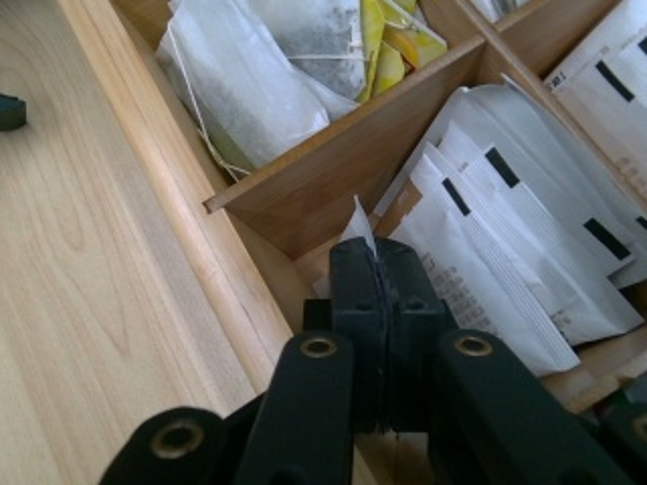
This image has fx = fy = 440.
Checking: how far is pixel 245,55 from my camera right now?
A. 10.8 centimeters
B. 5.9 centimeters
A
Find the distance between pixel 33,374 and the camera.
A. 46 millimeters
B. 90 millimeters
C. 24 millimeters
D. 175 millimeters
D
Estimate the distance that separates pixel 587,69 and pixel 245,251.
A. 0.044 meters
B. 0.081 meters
B
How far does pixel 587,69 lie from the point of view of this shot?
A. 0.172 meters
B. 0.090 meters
B
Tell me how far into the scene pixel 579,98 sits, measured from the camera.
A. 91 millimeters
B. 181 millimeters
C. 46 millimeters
A
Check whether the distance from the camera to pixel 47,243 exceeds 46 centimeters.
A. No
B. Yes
A
